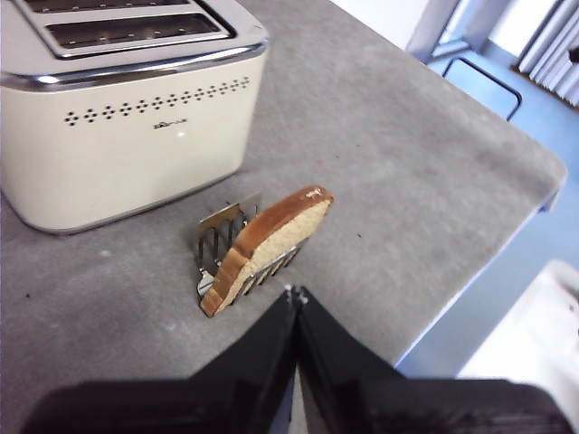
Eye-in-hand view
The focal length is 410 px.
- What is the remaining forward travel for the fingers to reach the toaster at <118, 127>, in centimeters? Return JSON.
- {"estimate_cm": 22.2}
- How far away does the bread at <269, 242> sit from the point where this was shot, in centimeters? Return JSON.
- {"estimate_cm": 32.0}
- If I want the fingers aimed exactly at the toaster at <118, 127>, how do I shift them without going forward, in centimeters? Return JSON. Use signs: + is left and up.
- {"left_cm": 14.3, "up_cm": 2.4}
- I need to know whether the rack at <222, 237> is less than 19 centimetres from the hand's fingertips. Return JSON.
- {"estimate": false}
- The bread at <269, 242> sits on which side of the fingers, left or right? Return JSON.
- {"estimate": "left"}
